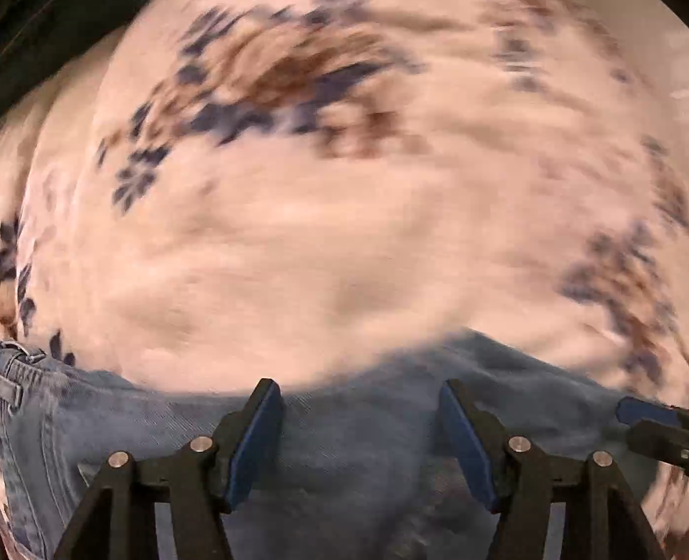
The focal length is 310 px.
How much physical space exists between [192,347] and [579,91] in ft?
1.50

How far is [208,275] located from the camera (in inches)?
6.37

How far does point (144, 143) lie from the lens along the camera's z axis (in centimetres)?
18.4

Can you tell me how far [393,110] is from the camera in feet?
0.62

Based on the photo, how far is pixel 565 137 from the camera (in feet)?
0.69

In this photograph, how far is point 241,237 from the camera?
0.551 feet

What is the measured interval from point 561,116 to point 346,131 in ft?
0.73

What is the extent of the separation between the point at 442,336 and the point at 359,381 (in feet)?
0.19

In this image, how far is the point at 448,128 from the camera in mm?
190

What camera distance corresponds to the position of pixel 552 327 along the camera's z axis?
17.9 centimetres

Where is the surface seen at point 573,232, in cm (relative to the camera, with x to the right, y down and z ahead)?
(18.5, -4.3, 19.5)

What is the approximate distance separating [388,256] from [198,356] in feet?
0.41

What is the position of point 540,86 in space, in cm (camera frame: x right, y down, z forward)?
(19.4, -20.2, 21.4)

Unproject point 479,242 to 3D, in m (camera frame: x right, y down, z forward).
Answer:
(0.090, -0.026, 0.188)

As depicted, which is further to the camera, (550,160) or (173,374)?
(550,160)

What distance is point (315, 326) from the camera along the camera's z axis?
0.16 meters

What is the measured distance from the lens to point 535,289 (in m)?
0.18

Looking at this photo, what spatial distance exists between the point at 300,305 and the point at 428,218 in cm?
9.6

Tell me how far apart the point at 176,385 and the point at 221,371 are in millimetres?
30

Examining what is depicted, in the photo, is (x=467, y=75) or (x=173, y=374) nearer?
(x=173, y=374)
